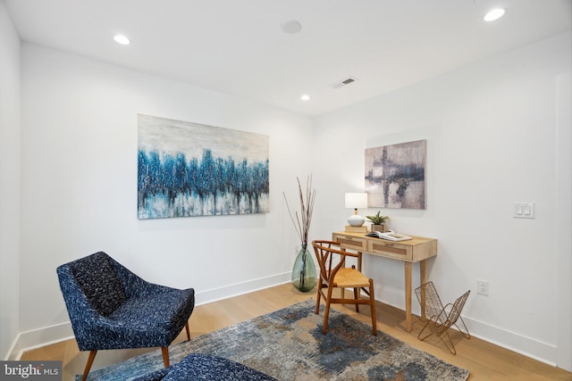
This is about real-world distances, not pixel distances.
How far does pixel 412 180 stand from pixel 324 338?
1.84 metres

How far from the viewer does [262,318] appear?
273cm

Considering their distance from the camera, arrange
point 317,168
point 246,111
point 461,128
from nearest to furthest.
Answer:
1. point 461,128
2. point 246,111
3. point 317,168

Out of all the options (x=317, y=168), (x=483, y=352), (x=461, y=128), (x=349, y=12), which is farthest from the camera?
(x=317, y=168)

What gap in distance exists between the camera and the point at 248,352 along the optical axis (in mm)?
2143

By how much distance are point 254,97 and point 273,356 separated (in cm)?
286

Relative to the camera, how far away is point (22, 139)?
7.17 feet

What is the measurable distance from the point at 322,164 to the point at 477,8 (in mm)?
2544

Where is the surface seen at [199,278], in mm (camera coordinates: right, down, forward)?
(-996, 1022, 3105)

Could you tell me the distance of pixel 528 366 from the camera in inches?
79.3

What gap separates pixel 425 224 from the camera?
9.35 ft

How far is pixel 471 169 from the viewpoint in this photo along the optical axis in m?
2.53

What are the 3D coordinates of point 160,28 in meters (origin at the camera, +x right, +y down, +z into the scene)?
(-0.95, -1.22, 2.03)

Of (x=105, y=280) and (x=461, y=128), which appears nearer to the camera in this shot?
(x=105, y=280)

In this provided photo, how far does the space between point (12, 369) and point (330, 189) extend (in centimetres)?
343

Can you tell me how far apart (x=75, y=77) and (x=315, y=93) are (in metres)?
2.42

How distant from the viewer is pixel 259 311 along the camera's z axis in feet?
9.48

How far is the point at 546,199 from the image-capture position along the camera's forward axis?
2102mm

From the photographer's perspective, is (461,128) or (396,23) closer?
(396,23)

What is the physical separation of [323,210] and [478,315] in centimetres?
218

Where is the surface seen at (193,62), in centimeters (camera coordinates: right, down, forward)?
(-88, -121, 255)

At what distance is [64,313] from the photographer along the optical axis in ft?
7.71
